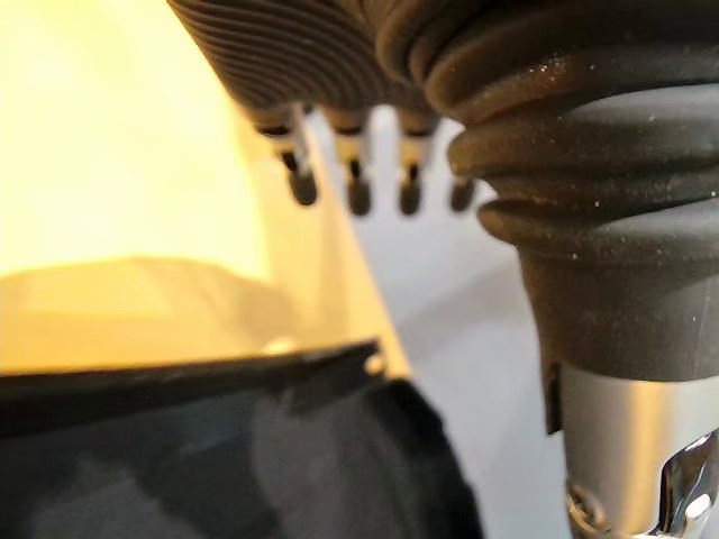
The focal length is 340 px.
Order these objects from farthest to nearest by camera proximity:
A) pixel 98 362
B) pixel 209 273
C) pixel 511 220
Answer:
pixel 209 273 → pixel 98 362 → pixel 511 220

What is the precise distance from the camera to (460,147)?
0.237 ft

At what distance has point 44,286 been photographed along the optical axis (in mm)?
121

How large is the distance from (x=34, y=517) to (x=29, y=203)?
106 millimetres

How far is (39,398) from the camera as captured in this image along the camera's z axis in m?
0.097

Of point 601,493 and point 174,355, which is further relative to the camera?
point 174,355

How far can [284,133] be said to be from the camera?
12.7 cm

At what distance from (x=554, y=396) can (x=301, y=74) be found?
0.104 m

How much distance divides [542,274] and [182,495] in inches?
5.49

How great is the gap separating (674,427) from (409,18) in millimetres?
89

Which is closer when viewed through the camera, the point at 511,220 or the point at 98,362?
the point at 511,220

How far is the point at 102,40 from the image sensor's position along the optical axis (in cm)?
17.2

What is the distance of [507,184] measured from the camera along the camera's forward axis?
2.49 inches

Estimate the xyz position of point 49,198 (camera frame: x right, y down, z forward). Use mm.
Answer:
(-125, -32, 132)

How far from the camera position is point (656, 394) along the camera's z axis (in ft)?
0.198

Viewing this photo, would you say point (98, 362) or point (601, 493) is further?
point (98, 362)

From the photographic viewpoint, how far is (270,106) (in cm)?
10.8

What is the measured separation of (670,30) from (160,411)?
166 millimetres

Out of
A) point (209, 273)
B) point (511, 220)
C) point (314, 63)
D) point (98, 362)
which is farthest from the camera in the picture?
point (209, 273)

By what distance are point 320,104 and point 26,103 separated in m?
0.127

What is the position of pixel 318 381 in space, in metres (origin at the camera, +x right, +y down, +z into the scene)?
(-0.026, 0.050, 0.169)

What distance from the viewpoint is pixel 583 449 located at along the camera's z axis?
0.071m

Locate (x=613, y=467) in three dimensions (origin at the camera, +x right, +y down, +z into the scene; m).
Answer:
(0.048, 0.037, 0.068)
